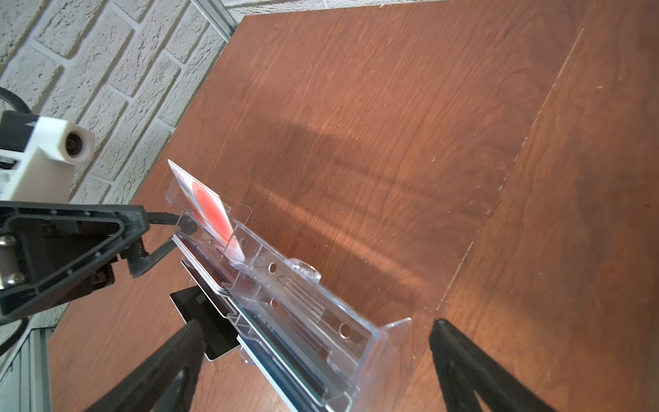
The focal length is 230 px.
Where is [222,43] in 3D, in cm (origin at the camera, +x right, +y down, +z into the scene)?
(-22.0, -34.8, 54.5)

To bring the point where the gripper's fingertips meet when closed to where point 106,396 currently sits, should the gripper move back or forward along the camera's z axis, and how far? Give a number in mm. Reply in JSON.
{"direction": "back", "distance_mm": 34}

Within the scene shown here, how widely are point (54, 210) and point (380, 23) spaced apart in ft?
1.145

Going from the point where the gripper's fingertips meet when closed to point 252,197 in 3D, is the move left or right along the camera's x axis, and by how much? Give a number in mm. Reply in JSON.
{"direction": "left", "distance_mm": 79}

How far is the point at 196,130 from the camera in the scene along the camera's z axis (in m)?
0.418

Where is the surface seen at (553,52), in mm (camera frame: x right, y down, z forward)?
(188, -110, 182)

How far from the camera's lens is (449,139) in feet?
0.654

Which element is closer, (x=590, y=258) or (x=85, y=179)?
(x=590, y=258)

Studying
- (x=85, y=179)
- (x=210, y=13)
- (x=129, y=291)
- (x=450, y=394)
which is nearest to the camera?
(x=450, y=394)

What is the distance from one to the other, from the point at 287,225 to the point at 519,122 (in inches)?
8.60

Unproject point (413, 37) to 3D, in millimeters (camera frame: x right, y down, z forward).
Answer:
(107, -168, 253)

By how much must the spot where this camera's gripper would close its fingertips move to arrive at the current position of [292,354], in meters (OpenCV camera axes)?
(-0.012, 0.029, 0.034)

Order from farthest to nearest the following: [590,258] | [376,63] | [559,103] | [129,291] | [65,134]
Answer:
[129,291], [376,63], [65,134], [559,103], [590,258]

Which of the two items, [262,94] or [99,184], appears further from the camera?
[99,184]

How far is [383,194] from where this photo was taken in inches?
8.32

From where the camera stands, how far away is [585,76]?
168mm

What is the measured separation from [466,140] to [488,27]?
0.368 ft

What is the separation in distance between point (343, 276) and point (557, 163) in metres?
0.173

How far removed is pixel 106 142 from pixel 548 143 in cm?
65.1

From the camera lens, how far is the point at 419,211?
19.2cm

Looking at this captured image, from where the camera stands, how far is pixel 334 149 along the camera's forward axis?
0.837 ft

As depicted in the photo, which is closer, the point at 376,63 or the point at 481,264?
the point at 481,264

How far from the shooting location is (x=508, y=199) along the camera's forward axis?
16.6cm

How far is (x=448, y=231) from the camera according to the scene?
0.581ft

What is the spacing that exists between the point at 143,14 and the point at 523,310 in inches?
26.00

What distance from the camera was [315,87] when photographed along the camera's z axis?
303 millimetres

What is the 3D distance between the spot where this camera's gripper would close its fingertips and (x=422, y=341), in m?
0.110
